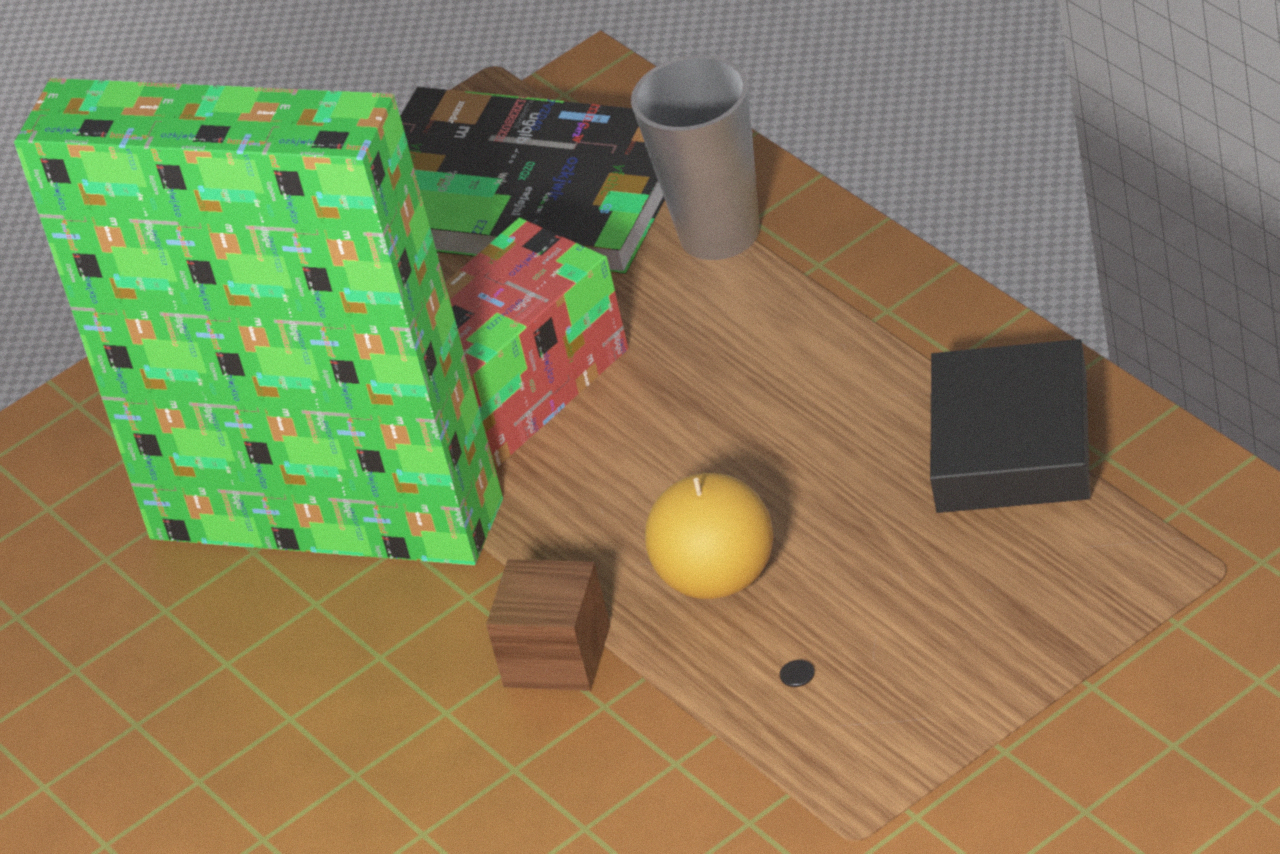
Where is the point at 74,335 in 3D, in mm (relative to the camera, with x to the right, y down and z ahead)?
(-500, -81, 4131)

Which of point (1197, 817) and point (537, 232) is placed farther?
point (537, 232)

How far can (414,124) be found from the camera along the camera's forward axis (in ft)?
9.14

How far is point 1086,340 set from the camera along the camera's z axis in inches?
153.36

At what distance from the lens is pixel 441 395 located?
245.9 cm

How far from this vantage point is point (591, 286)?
8.479ft

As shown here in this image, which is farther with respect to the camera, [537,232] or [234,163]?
[537,232]

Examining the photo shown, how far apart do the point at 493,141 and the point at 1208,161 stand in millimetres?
567

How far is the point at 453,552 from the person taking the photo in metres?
2.52

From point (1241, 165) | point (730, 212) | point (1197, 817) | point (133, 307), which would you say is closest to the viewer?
point (1197, 817)

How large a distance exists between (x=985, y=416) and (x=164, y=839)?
49.0cm

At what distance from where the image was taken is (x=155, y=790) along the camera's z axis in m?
2.44

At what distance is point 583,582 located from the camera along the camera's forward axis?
2432 millimetres

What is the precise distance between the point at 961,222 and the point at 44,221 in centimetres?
171.0

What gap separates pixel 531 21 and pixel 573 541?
187.7 cm

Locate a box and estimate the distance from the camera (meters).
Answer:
[1009,426], 2.492 meters

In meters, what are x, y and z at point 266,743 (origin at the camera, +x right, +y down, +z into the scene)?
(-0.196, 0.166, 2.456)

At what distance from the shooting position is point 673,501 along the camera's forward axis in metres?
2.45
